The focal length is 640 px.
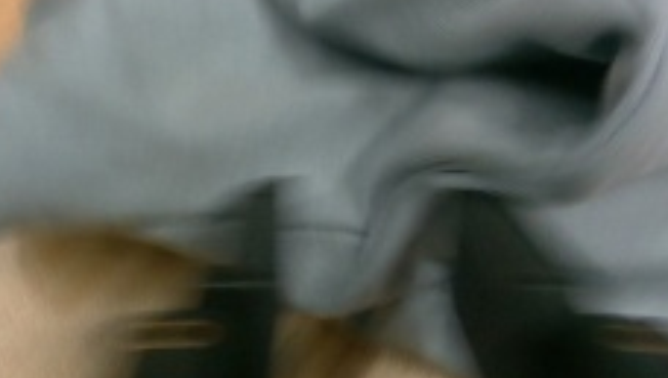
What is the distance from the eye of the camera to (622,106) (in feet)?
0.351

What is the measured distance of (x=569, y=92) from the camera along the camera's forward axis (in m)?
0.125

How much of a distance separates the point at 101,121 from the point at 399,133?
0.051m

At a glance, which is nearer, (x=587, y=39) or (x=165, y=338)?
(x=165, y=338)

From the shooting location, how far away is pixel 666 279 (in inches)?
5.10

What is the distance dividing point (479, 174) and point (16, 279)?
0.090 m

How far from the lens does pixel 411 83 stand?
12.5 centimetres

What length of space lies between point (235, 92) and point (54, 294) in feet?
0.176

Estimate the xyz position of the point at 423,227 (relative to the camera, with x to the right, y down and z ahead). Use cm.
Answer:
(1.4, 0.6, 10.0)

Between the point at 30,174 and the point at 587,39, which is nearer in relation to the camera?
the point at 30,174

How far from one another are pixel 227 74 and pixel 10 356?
66 millimetres

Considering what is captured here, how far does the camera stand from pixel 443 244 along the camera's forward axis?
0.320 ft

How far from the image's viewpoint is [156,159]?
3.83 inches

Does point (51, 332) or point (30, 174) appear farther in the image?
point (51, 332)

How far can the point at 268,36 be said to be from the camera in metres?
0.123

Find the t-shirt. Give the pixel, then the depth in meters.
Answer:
[300, 77], 0.119 meters

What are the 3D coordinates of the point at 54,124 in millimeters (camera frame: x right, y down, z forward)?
(-41, -10, 91)

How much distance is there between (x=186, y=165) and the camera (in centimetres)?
9.9
